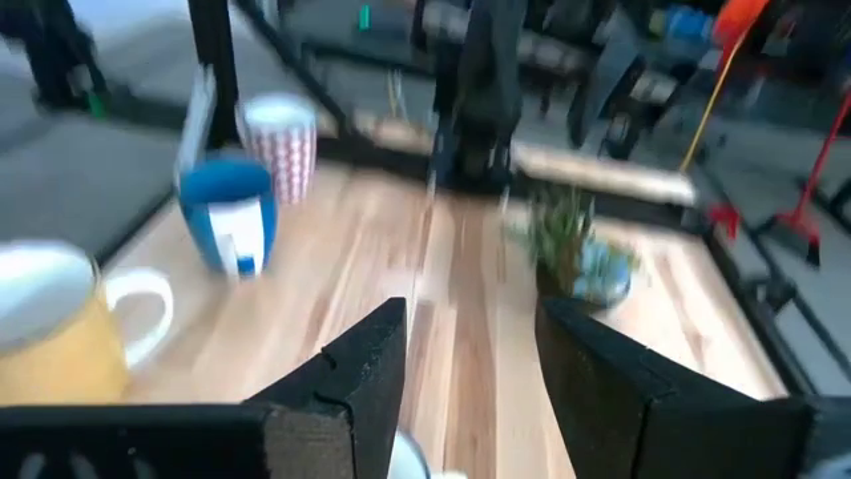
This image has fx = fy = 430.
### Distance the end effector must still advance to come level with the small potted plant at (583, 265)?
11.6 in

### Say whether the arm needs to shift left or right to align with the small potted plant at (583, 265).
right

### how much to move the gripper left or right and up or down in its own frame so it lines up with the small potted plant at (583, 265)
5.4 in right / 4.6 in down

